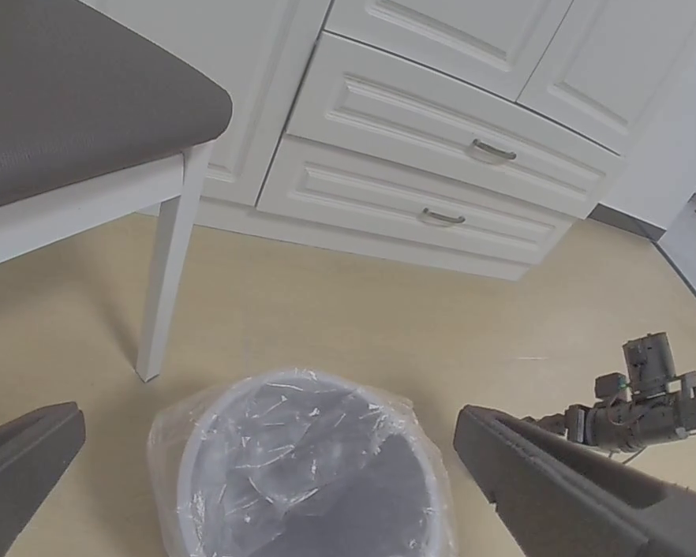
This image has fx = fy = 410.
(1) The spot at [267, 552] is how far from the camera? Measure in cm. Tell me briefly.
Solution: 40.4 centimeters.
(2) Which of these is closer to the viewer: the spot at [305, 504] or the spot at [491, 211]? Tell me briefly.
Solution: Looks like the spot at [305, 504].
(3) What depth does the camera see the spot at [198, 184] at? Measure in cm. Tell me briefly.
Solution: I'd say 33.2 centimeters.
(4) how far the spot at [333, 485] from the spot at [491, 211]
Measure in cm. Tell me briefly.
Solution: That's roughly 69.5 centimeters.
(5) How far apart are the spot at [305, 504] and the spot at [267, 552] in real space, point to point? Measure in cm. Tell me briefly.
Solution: Straight line: 6.8 centimeters.
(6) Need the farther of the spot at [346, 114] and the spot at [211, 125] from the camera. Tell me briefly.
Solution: The spot at [346, 114] is more distant.
